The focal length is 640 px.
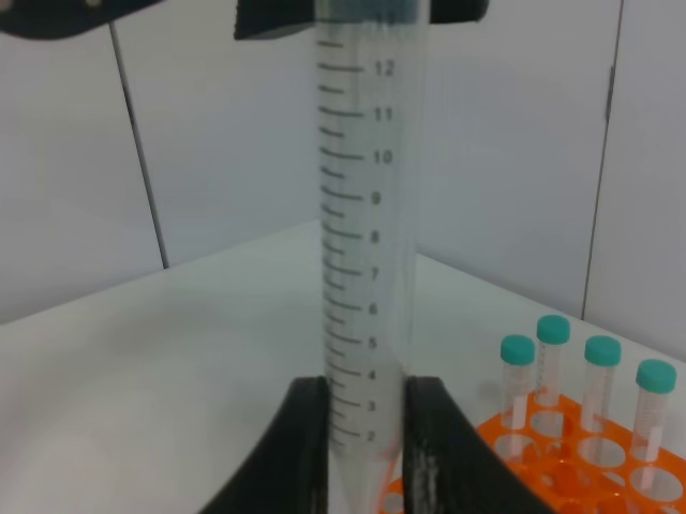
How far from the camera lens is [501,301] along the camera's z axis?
70.7 cm

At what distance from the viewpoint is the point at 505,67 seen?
66.3 centimetres

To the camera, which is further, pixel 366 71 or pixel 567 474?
pixel 567 474

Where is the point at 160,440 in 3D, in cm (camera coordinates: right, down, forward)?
(-14.5, 14.4, 52.2)

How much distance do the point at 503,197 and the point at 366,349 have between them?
0.638m

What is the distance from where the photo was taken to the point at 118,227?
761mm

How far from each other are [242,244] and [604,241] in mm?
456

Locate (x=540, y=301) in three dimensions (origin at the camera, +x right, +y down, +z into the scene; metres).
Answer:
(0.221, 0.045, 0.717)

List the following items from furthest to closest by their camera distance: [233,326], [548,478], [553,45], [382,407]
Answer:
[233,326] > [553,45] > [548,478] > [382,407]

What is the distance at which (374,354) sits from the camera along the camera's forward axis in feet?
0.352

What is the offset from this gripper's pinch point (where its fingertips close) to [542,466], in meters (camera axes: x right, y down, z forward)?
(0.122, 0.098, 0.288)

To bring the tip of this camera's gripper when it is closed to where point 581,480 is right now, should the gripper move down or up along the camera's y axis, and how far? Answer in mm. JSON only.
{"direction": "down", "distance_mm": 103}

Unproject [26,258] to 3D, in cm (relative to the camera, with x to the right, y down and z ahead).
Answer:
(-34.1, -0.3, 70.8)

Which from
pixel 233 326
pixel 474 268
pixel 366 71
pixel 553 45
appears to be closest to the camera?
pixel 366 71

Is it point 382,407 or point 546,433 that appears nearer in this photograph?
point 382,407

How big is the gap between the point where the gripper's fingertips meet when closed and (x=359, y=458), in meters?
0.007

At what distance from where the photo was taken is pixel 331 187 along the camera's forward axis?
98 mm

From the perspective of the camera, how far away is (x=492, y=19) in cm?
65.8

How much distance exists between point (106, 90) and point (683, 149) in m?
0.569

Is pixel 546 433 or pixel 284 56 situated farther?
pixel 284 56

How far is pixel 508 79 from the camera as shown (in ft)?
2.180

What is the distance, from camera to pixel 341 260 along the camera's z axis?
10.2 centimetres

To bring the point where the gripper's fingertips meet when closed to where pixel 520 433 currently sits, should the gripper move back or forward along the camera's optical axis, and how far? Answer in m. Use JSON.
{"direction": "forward", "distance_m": 0.309}

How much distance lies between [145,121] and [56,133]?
0.320ft

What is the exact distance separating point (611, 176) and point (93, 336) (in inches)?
21.01

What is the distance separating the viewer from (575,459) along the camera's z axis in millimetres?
411

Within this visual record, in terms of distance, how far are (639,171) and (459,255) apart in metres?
0.254
